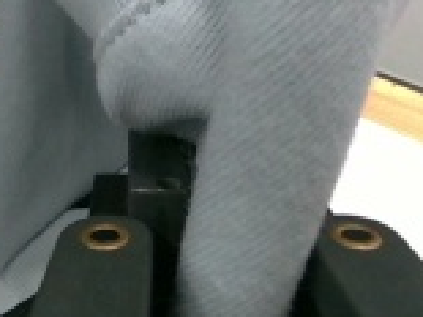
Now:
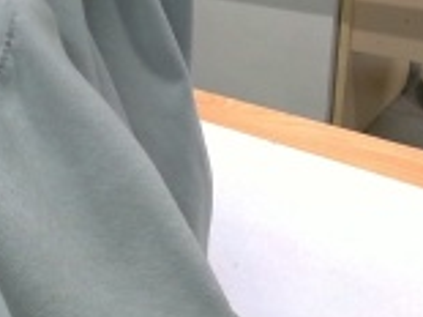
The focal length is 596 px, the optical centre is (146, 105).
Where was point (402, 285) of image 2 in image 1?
out of view
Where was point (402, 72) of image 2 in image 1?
out of view
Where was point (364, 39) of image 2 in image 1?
out of view
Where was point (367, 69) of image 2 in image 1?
out of view
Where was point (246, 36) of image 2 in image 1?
out of view
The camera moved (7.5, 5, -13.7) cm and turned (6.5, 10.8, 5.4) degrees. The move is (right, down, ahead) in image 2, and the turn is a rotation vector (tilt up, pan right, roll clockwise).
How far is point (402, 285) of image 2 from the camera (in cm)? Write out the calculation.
In image 1: out of view, so can't triangulate
Depth by eye ≈ 34.0 cm
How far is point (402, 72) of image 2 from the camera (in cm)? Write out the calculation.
In image 1: out of view, so can't triangulate
Depth by eye ≈ 187.5 cm
